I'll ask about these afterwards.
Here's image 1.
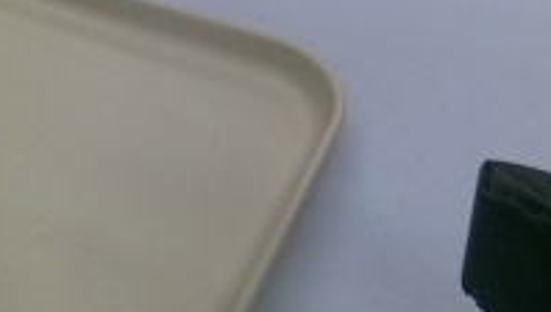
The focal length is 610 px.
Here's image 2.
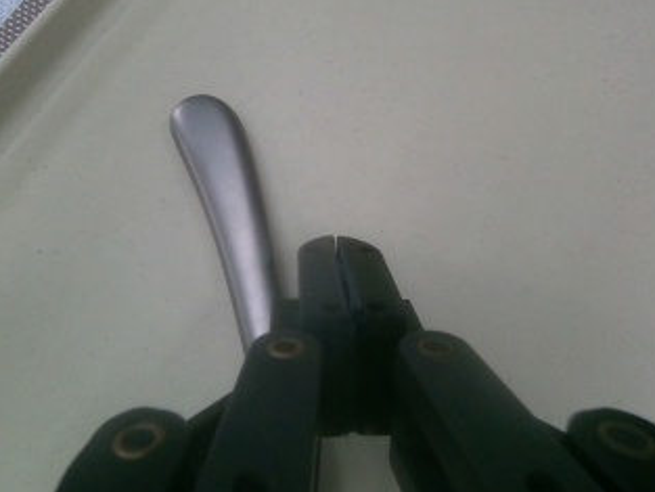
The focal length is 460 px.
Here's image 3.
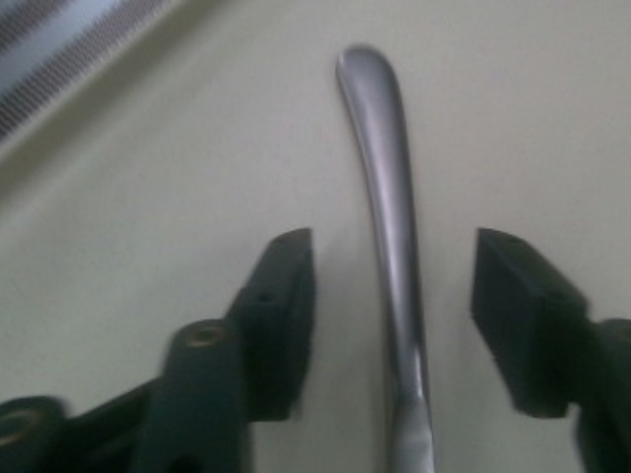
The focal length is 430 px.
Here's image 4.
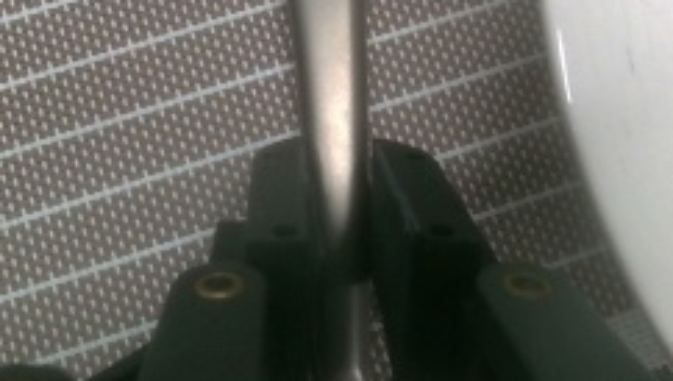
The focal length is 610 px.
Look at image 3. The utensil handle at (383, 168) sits 12.7 centimeters from the camera.
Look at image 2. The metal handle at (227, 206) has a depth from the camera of 11.8 centimeters.
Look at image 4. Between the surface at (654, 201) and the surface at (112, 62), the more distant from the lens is the surface at (112, 62).
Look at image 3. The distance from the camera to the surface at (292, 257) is 8.8 centimeters.
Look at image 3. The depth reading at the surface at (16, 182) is 12.4 centimeters.
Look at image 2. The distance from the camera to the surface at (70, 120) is 12.4 centimeters.
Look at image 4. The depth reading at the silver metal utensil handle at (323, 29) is 9.6 centimeters.
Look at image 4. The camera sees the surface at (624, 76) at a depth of 8.8 centimeters.
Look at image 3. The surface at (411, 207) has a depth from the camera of 12.6 centimeters.
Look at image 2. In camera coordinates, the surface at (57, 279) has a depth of 11.1 centimeters.
